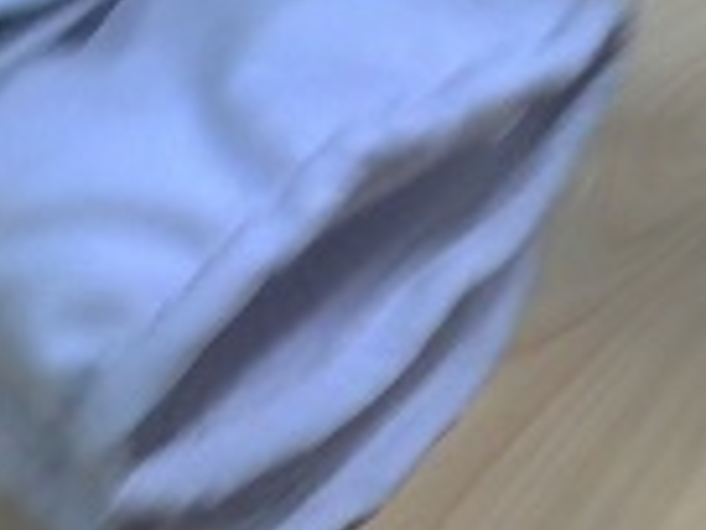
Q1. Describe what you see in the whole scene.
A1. A piece of pale bluish-lilac fabric fills most of the view, with its hemmed edges parted to show dark, shadowed openings. It rests on a light brown surface with visible wood grain, which shows on the right side.

Q2. distance between the spot at pixel (121, 59) and the point located at (345, 345), in cm? Roughly is fine. Number only.
A2. 5

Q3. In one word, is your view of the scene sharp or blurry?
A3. Blurry

Q4. delta depth the spot at pixel (651, 168) vs the spot at pixel (256, 59), in cm? Roughly is fine. Number only.
A4. 12

Q5. Looking at this photo, what's the depth of the point located at (345, 345), in cm? Roughly is fine. Number only.
A5. 16

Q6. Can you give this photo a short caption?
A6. Pale bluish-lilac fabric with open folded edges lies on a wood-grain surface.

